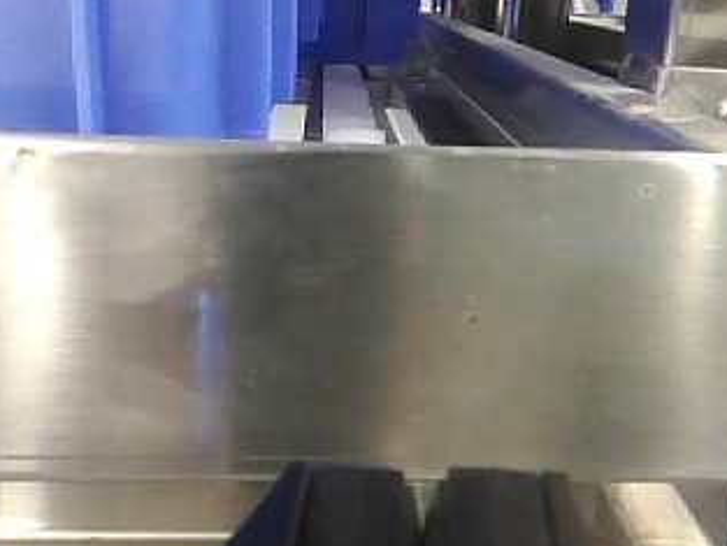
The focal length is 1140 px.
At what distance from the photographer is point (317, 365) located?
226 mm

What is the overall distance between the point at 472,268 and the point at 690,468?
2.53 inches

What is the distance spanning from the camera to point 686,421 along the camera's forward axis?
0.761 feet

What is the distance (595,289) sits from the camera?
22.2 cm

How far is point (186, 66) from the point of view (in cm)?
24.4

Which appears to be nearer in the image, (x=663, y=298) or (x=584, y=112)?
(x=663, y=298)

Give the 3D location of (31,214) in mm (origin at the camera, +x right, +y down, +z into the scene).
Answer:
(-62, -11, 216)

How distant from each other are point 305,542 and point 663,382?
148 mm

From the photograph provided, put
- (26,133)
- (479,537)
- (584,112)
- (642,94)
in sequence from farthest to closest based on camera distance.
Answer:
(642,94) > (584,112) > (26,133) > (479,537)

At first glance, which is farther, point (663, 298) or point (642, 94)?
point (642, 94)

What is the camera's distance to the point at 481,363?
0.23 metres

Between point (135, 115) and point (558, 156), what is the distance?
0.09 m

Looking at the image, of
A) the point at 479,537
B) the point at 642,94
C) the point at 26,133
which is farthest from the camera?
the point at 642,94

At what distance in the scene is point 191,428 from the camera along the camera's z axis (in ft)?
0.75

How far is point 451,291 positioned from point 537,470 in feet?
0.13

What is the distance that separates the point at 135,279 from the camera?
219mm

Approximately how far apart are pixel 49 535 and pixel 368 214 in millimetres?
94

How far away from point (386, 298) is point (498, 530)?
0.407ft

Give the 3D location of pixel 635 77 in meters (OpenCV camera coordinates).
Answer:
(0.085, -0.061, 0.357)

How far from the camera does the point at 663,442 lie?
233mm

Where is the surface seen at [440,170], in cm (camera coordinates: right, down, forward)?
(1.4, -1.9, 21.0)

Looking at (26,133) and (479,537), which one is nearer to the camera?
(479,537)

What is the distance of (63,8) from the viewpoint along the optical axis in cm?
23.8
